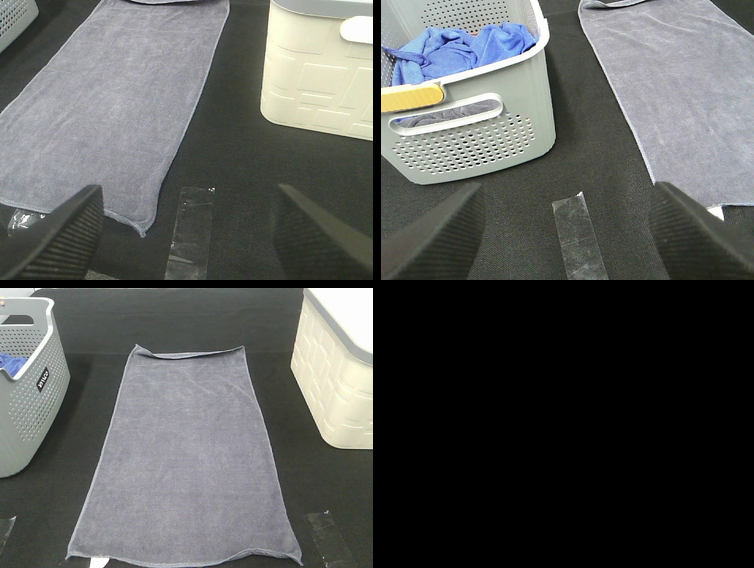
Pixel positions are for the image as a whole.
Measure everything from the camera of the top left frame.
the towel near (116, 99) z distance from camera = 40.3 centimeters
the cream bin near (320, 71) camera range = 29.1 centimeters
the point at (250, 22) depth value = 48.8 centimeters
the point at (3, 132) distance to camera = 37.9 centimeters
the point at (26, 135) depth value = 37.4 centimeters
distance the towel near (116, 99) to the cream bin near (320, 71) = 22.0 centimeters
